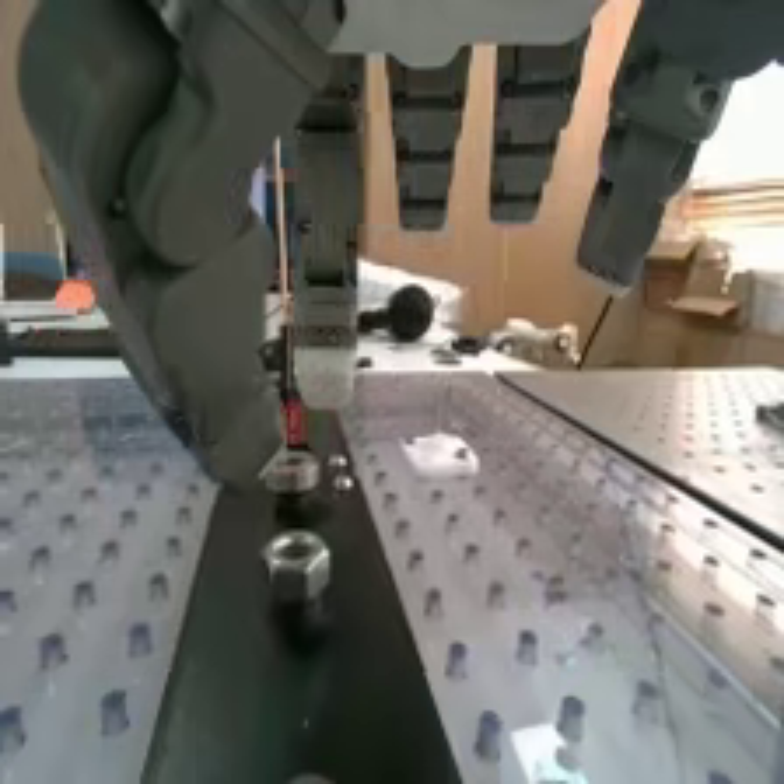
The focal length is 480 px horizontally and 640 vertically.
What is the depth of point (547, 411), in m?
0.404
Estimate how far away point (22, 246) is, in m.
2.319
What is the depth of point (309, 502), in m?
0.219
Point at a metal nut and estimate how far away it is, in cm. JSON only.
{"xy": [299, 561], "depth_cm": 14.3}
